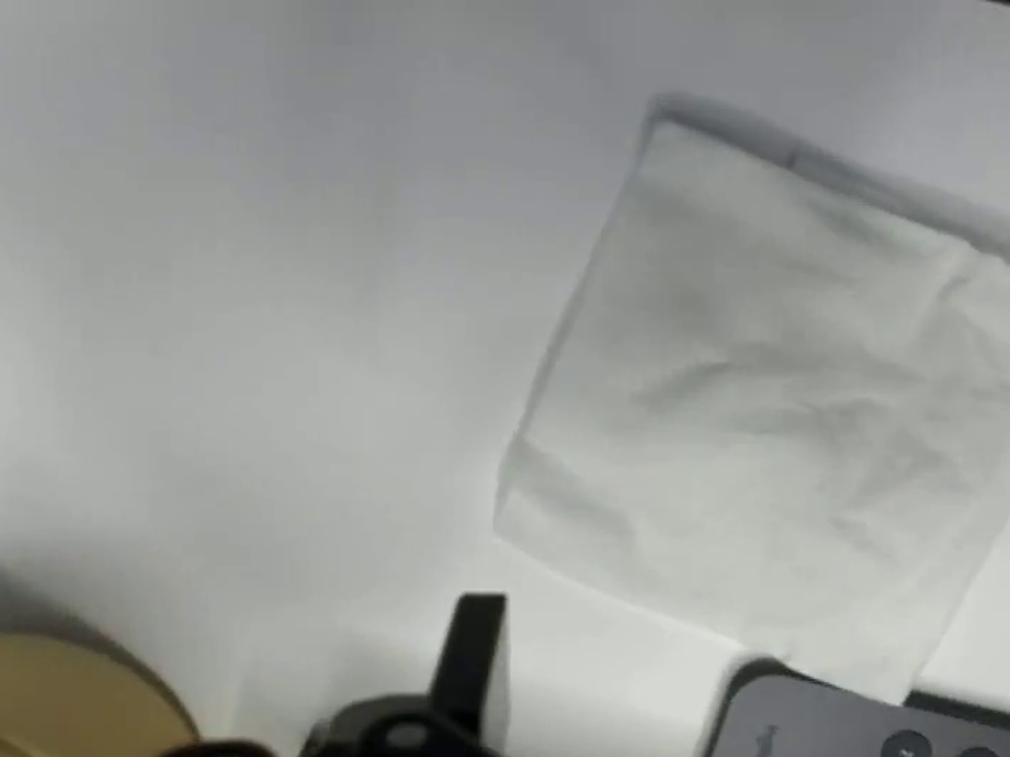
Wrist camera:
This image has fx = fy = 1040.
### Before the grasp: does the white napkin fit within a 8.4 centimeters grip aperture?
no

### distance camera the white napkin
around 25.0 centimeters

